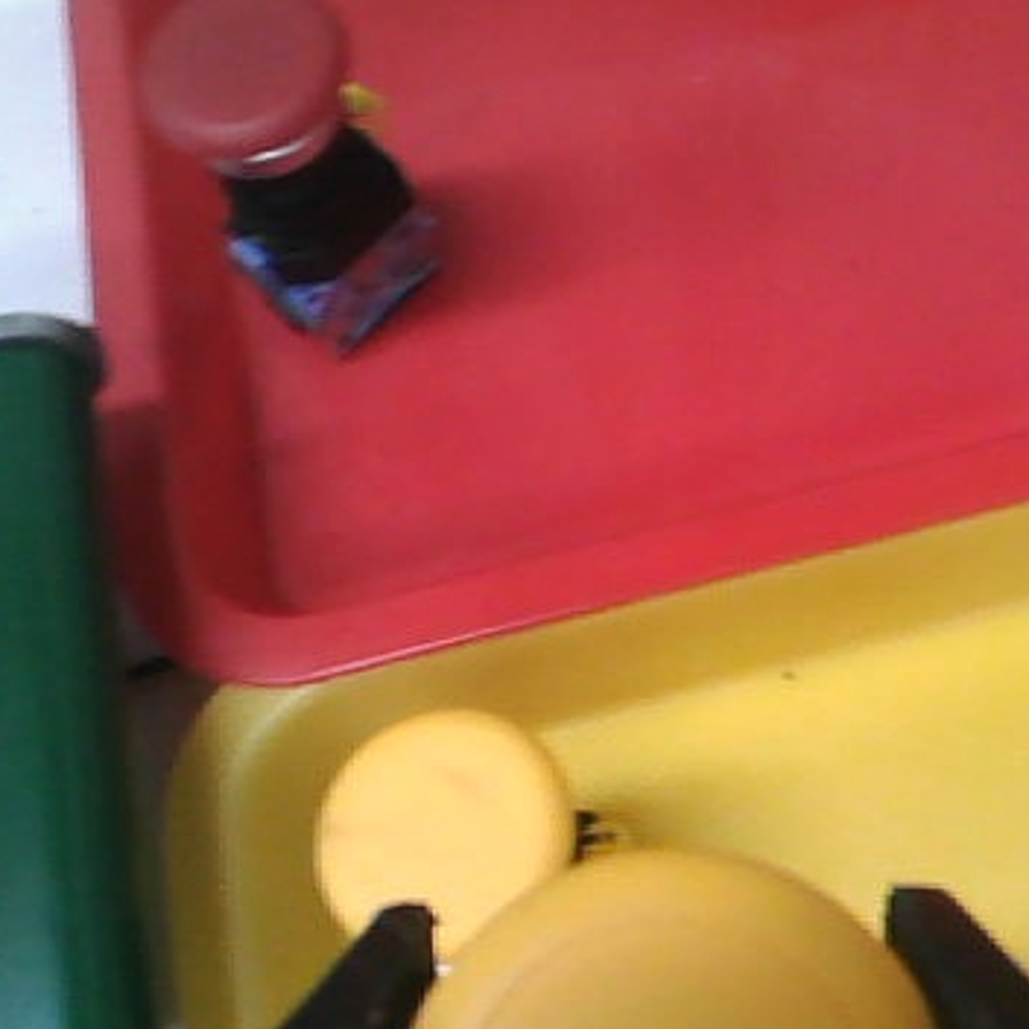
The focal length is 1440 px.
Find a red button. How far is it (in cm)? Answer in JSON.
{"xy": [244, 65], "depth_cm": 27.0}
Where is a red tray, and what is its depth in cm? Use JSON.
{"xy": [881, 241], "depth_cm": 33.6}
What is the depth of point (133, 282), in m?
0.308
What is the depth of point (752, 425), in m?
0.319
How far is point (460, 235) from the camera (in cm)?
34.4
